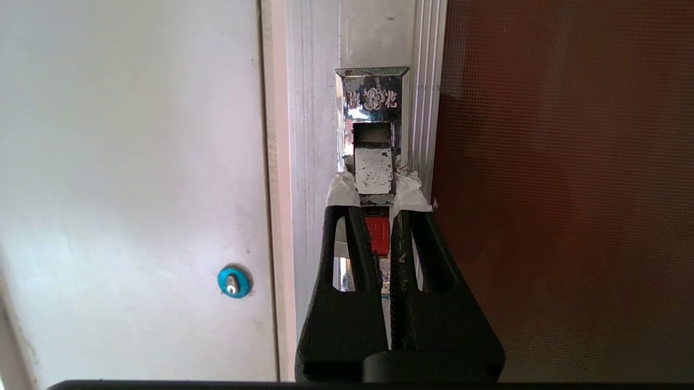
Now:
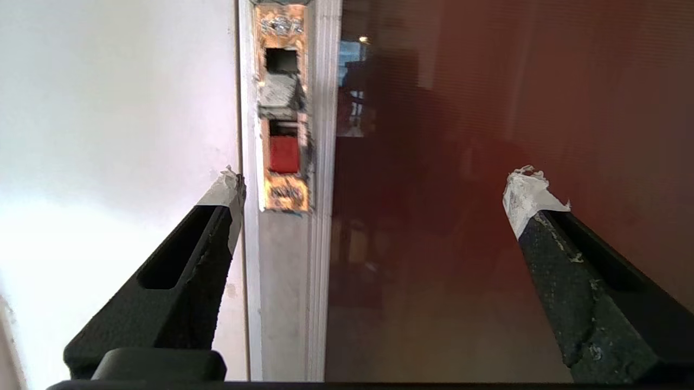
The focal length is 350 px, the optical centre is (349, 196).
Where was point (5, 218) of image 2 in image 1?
out of view
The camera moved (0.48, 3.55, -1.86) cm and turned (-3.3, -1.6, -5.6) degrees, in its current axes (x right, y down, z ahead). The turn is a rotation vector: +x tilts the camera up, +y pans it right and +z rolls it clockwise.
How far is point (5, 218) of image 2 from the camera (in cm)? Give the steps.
Match in image 1: out of view, so can't triangulate
Estimated depth ≈ 55.6 cm
